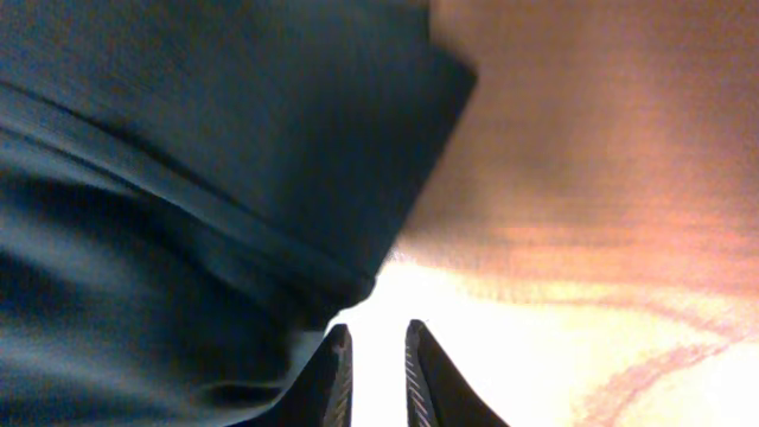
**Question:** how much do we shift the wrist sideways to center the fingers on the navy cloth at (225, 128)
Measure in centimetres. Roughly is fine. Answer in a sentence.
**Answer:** The lateral move that lines the hand up with the navy cloth at (225, 128) is 5 cm to the left.

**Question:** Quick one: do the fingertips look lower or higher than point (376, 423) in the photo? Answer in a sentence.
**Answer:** In the photo, the fingertips appear higher than point (376, 423).

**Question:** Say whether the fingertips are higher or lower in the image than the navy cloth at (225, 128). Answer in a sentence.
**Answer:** In the image, the fingertips appear lower than the navy cloth at (225, 128).

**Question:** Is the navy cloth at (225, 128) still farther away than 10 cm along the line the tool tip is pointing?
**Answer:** No

